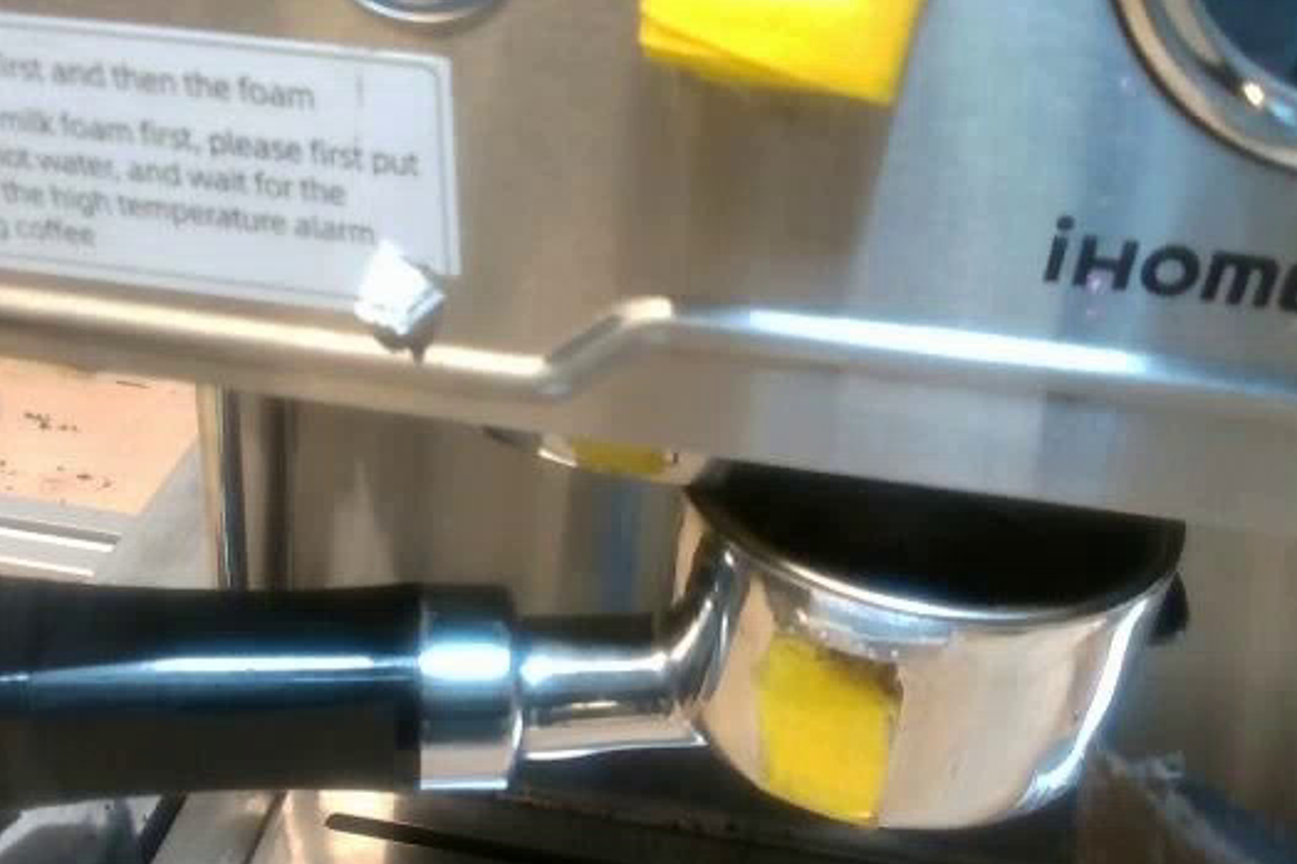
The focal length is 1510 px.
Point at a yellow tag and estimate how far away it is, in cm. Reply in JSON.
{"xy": [785, 30], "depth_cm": 12.2}
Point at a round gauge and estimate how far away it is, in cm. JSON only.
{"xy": [1266, 55], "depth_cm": 12.2}
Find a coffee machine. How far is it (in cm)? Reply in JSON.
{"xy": [894, 226], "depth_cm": 13.6}
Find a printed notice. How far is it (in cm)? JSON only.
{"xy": [102, 149], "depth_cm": 14.2}
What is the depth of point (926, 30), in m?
0.126
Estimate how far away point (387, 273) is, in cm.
14.6
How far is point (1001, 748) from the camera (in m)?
0.204
